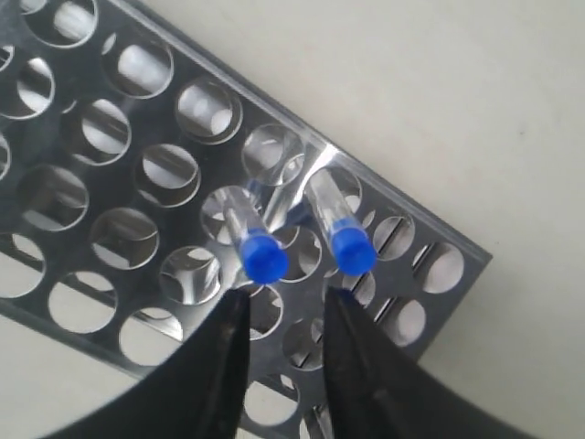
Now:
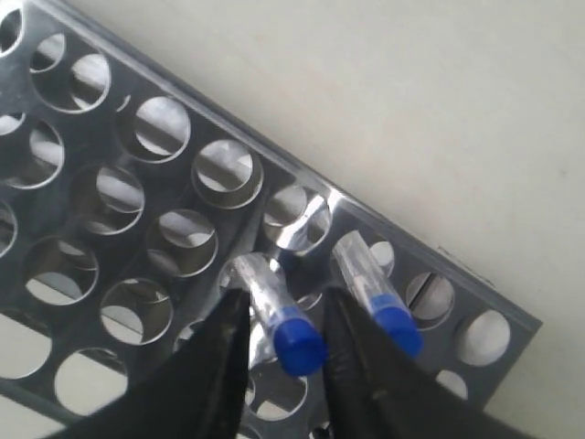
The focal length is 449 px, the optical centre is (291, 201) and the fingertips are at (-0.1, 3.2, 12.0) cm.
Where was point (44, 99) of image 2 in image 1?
[34, 33]
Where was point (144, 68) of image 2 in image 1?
[130, 6]
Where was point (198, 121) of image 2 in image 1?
[181, 58]
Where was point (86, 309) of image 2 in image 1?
[76, 235]
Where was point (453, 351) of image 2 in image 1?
[414, 281]
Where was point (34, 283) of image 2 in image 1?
[28, 212]
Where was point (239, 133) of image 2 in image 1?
[220, 73]
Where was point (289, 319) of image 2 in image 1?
[256, 236]
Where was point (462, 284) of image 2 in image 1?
[422, 220]
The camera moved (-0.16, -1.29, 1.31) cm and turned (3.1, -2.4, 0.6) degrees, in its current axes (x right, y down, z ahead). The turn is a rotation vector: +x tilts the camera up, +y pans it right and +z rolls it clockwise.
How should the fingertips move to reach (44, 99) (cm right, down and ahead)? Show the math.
In image 1: (34, 33)
Lens distortion: small
Without the rotation = (34, 33) rotated by (-3.1, 2.4, -0.6) degrees = (61, 66)
Shift in y = 66 − 99 = -33 px
Pixels from centre = 66 − 201 = -135 px
Depth = (focal length × move down − pixels from centre × move ahead) / shift = (449 × (-1.29) − (-135) × 1.31) / (-33) = (-579.21 − (-176.85)) / (-33) = -402.36 / (-33) = 12.2 cm
Right of the camera = (x − centre x) × depth / focal length = (44 − 291) × 12.2 / 449 = -6.7 cm
Down from the camera = (y − centre y) × depth / focal length = (99 − 201) × 12.2 / 449 = -2.8 cm
From the fingertips = (right, down, depth) − fingertips = (-6.7, -2.8, 12.2) − (-0.1, 3.2, 12.0) = (-6.6, -6.0, 0.2) cm
If I closed now, would that point be between the fingertips? no
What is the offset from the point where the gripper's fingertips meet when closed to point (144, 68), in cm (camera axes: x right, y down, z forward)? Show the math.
In image 1: (130, 6)
Lens distortion: small
Without the rotation = (130, 6) rotated by (-3.1, 2.4, -0.6) degrees = (152, 38)
Shift in y = 38 − 68 = -30 px
Pixels from centre = 38 − 201 = -163 px
Depth = (focal length × move down − pixels from centre × move ahead) / shift = (449 × (-1.29) − (-163) × 1.31) / (-30) = (-579.21 − (-213.53)) / (-30) = -365.68 / (-30) = 12.2 cm
Right of the camera = (x − centre x) × depth / focal length = (144 − 291) × 12.2 / 449 = -4.0 cm
Down from the camera = (y − centre y) × depth / focal length = (68 − 201) × 12.2 / 449 = -3.6 cm
From the fingertips = (right, down, depth) − fingertips = (-4.0, -3.6, 12.2) − (-0.1, 3.2, 12.0) = (-3.9, -6.8, 0.2) cm
If I closed now, would that point be between the fingertips? no
